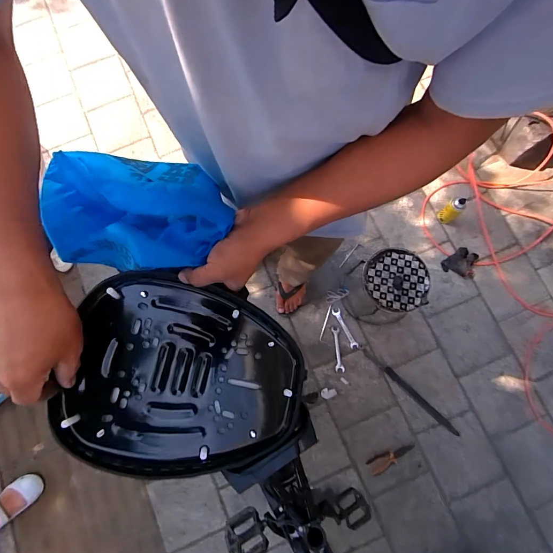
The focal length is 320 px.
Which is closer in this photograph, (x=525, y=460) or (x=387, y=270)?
(x=387, y=270)

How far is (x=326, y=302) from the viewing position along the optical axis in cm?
132.3

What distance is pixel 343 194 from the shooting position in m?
0.36

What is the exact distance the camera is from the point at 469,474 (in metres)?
1.17

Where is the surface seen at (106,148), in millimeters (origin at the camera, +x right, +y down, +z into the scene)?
(-800, -602, 1521)

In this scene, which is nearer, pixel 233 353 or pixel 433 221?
pixel 233 353

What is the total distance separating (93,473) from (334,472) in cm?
90.3

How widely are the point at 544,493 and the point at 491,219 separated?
3.471 feet

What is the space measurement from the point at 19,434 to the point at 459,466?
1.66m

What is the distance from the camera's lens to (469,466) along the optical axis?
1.18 metres

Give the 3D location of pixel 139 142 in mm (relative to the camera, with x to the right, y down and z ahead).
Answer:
(-612, -602, 1450)

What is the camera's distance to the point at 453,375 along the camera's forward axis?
1254 millimetres

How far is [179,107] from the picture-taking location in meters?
0.33

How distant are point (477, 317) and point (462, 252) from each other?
265 mm

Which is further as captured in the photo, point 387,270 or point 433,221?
point 433,221

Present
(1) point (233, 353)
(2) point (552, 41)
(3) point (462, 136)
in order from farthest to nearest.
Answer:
(1) point (233, 353)
(3) point (462, 136)
(2) point (552, 41)

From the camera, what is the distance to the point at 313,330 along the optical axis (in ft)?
4.27

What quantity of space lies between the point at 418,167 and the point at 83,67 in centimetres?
170.9

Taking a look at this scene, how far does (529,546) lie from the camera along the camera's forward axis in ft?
3.81

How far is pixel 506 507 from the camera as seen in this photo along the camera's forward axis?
1.15 m

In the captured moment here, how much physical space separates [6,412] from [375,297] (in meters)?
1.49

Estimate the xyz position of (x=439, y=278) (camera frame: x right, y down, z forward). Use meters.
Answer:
(0.661, 0.007, 1.326)

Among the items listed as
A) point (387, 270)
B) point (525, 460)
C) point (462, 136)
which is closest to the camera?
point (462, 136)
